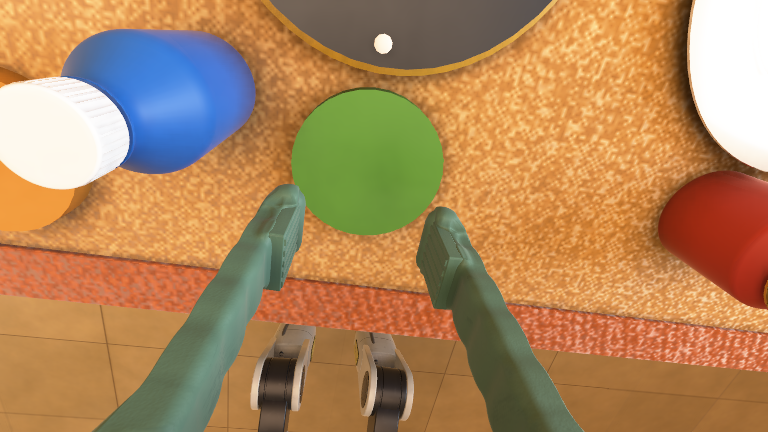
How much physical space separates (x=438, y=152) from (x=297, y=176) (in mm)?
92

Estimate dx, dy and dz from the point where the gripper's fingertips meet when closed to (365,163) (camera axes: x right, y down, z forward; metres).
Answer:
(-0.002, -0.040, 0.064)

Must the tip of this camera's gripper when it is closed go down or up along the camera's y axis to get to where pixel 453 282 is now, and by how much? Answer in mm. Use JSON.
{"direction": "down", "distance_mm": 20}

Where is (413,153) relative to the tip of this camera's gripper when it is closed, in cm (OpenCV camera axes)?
(2.9, -4.6, 6.3)

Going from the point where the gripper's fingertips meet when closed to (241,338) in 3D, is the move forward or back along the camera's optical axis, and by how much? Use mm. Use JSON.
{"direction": "back", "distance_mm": 66}

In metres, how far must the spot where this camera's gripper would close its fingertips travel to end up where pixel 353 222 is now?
0.083

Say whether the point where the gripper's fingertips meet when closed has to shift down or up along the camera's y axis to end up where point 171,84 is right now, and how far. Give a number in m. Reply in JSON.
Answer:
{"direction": "up", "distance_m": 0.057}

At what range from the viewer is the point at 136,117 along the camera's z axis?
0.134m

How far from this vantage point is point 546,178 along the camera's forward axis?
0.870ft

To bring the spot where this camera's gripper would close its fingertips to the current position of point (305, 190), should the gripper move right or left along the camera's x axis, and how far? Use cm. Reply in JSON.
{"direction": "left", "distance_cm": 4.2}

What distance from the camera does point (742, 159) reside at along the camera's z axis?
0.252 meters

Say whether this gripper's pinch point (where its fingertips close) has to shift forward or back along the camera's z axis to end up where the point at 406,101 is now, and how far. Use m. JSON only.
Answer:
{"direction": "forward", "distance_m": 0.049}

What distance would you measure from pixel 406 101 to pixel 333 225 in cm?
9.6

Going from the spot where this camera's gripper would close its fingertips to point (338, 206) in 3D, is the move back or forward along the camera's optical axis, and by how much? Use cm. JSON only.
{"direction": "forward", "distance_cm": 7.6}

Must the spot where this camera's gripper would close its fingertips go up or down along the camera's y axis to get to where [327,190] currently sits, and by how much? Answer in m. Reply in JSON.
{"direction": "up", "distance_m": 0.023}

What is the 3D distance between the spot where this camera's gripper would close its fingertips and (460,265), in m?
0.053

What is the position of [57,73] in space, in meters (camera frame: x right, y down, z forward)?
(-0.191, -0.083, 0.219)

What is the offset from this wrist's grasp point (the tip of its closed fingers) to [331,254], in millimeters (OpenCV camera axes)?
(-30, 23, 106)

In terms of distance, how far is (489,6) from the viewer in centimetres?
20.1

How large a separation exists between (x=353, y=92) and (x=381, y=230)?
9.4cm
